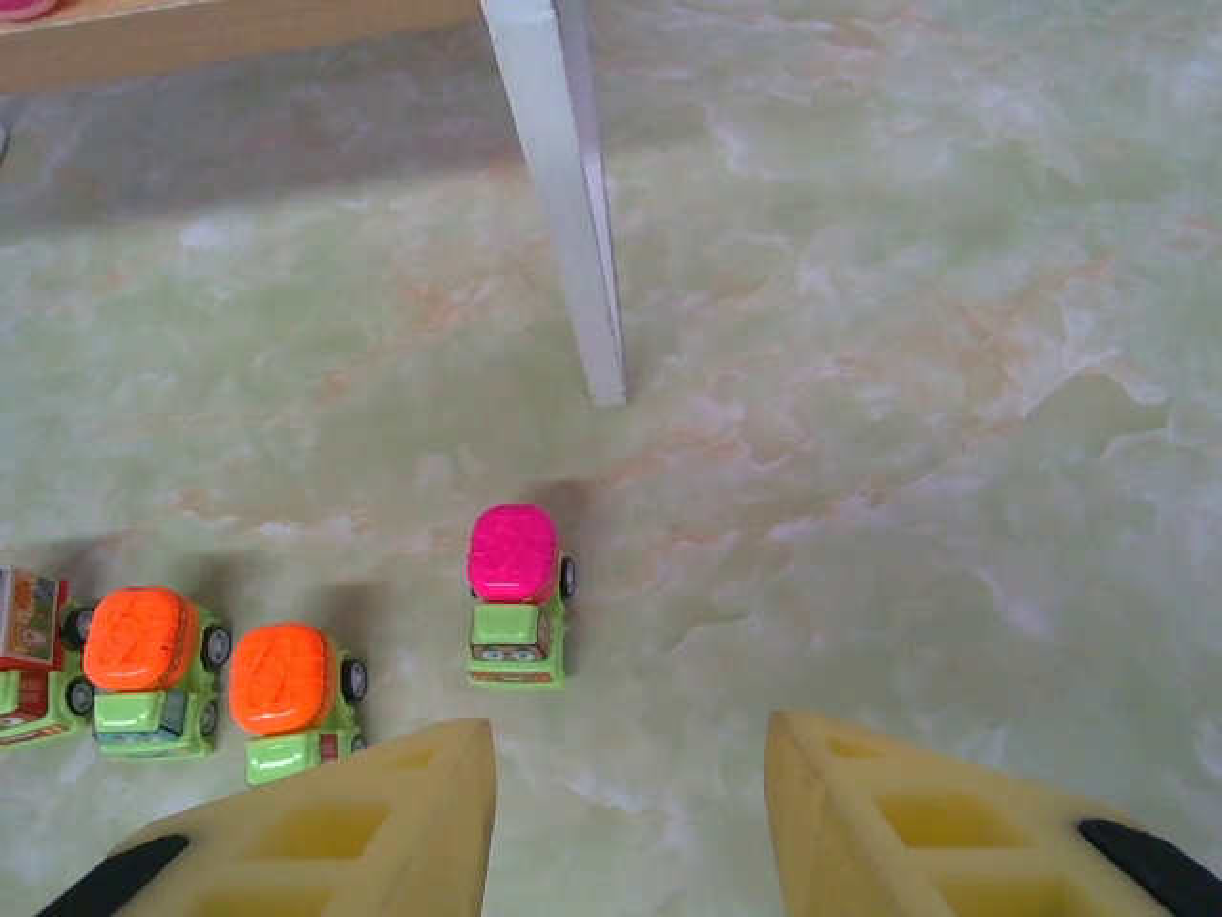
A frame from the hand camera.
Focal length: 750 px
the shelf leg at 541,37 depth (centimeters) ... 13.2
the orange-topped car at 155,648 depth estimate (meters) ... 0.213
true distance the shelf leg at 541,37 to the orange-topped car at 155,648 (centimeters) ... 19.5
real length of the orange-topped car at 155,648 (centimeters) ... 5.1
